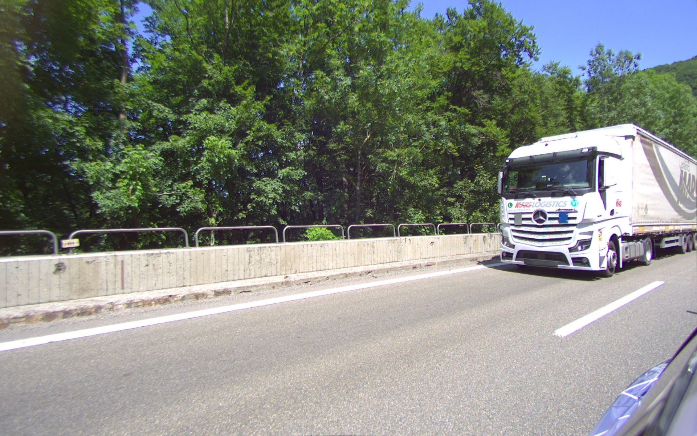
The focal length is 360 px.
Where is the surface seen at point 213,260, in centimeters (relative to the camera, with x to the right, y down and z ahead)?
(-266, 91, 734)

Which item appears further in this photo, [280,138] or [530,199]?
[280,138]

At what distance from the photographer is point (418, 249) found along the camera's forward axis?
11480 millimetres

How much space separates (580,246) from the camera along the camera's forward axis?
344 inches

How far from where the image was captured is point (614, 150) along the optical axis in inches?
364

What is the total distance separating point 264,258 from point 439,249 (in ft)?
21.1

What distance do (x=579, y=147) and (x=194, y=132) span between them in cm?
1179

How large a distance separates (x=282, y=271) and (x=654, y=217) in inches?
459

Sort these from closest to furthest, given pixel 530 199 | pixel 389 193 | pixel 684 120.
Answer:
pixel 530 199
pixel 389 193
pixel 684 120

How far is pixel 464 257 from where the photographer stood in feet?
38.8

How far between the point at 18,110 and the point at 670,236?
2064 cm

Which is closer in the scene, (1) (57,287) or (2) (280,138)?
(1) (57,287)

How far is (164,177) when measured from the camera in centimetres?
1375

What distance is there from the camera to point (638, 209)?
10357mm

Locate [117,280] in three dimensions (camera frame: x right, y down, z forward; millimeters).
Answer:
(-3935, 1110, 6257)

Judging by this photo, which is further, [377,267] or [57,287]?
[377,267]

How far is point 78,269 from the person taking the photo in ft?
19.5

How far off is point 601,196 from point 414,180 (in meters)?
14.4

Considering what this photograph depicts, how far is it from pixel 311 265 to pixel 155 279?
11.4 feet

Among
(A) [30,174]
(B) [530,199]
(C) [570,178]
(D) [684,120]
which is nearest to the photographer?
(B) [530,199]

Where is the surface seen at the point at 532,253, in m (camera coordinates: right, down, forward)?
(5.08, 1.02, 9.71)

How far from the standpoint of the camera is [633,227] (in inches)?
402

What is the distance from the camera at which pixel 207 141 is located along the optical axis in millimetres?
11798
